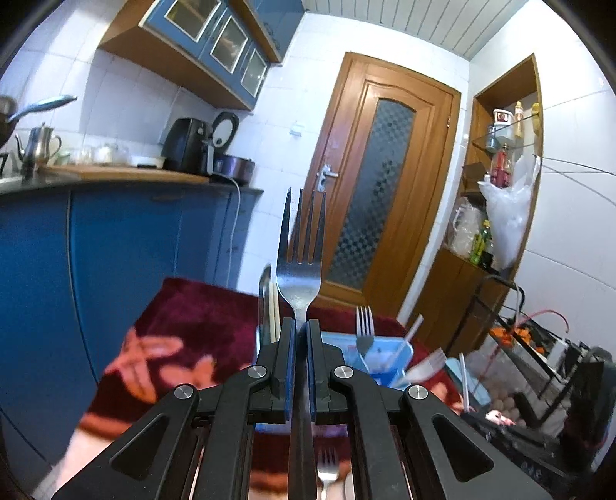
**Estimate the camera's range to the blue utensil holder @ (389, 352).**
28.6 cm

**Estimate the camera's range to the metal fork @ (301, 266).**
14.7 cm

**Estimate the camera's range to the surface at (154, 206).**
62.1 cm

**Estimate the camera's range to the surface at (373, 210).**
142.3 cm

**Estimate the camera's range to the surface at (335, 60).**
118.7 cm

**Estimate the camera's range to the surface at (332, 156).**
136.4 cm

